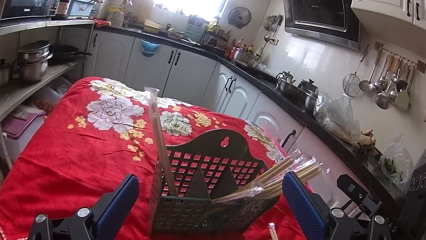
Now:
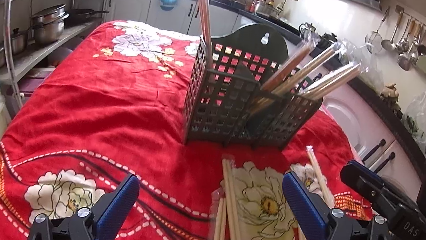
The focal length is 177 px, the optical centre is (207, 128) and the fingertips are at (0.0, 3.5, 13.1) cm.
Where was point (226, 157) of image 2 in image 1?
out of view
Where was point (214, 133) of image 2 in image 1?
[176, 229]
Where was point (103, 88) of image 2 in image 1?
[76, 174]
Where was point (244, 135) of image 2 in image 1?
[205, 227]
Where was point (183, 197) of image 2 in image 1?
out of view
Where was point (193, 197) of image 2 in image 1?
out of view
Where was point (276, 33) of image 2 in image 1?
[237, 134]
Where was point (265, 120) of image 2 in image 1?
[222, 217]
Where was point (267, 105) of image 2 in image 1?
[222, 209]
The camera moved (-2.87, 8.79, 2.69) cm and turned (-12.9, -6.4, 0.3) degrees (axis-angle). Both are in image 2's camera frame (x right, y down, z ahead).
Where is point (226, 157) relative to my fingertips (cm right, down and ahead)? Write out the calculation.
Same point in image 1: out of view, so can't triangulate
Estimated depth: about 22.4 cm
Right of the camera = (x - centre x) * depth / focal length = (226 - 207) * 22.4 / 177 = 2.4 cm
Down from the camera = (y - centre y) * depth / focal length = (157 - 128) * 22.4 / 177 = 3.7 cm
From the fingertips = (right, down, depth) - fingertips = (2.4, 3.7, 22.4) - (0.0, 3.5, 13.1) = (2.4, 0.2, 9.3) cm
Between the fingers? no
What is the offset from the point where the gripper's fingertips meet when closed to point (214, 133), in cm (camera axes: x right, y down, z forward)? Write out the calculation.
Same point in image 1: (176, 229)
Lens distortion: too large to triangulate
Estimated depth: about 23.4 cm
Right of the camera = (x - centre x) * depth / focal length = (214 - 207) * 23.4 / 177 = 0.9 cm
Down from the camera = (y - centre y) * depth / focal length = (133 - 128) * 23.4 / 177 = 0.7 cm
From the fingertips = (right, down, depth) - fingertips = (0.9, 0.7, 23.4) - (0.0, 3.5, 13.1) = (0.9, -2.8, 10.3) cm
Between the fingers? no
